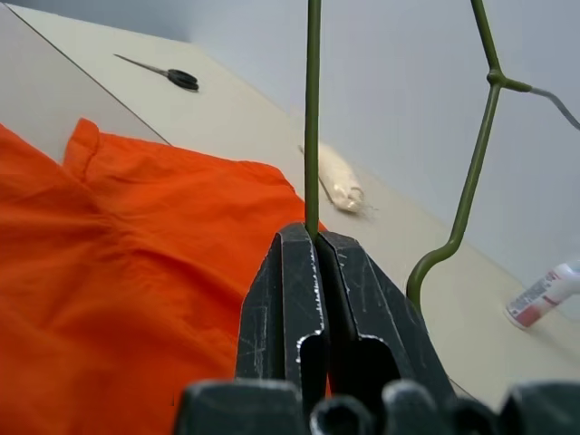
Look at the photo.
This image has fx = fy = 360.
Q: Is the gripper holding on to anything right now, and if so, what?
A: A thin green rod or wire
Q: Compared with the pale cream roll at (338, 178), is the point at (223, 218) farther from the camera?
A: No
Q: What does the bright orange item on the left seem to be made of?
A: It seems to be made of fabric.
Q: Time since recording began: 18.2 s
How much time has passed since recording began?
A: 18.2 s
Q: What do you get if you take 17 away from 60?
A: 43
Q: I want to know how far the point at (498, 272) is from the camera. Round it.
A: 63 cm, roughly.
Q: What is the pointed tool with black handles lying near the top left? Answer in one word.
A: Scissors
